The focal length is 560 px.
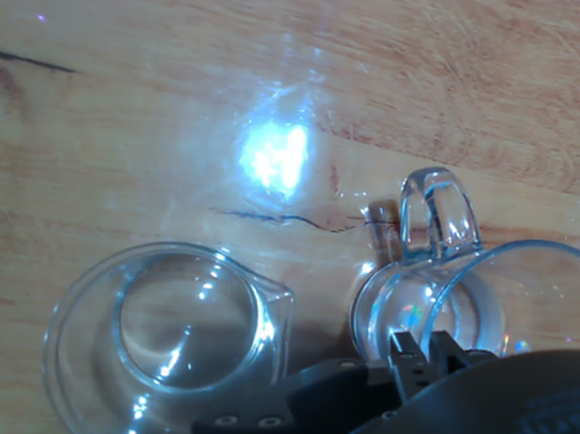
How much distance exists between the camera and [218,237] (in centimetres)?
31.6

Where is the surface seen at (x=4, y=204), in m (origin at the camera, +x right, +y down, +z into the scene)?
(-0.149, -0.006, 0.305)

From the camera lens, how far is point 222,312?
1.032 feet

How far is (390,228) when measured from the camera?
1.069 feet

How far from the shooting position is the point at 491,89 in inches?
13.24

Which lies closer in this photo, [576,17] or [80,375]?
[80,375]

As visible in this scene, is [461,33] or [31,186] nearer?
[31,186]

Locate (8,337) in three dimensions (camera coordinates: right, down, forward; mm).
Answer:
(-147, 63, 303)

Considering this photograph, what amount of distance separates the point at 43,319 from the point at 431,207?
0.727 ft

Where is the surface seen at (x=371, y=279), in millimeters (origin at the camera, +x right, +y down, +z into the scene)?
(47, 37, 322)

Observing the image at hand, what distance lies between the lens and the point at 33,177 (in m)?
0.307

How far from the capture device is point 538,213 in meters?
0.337

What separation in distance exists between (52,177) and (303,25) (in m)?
0.163

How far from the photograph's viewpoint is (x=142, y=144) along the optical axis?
314 millimetres

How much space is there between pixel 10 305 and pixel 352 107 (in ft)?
0.706

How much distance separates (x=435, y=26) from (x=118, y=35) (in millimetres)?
183

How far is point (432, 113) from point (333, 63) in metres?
0.067

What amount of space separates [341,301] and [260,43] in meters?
0.156

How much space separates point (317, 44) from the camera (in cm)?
32.5

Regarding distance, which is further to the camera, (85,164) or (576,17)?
(576,17)

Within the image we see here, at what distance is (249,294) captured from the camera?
31.7cm
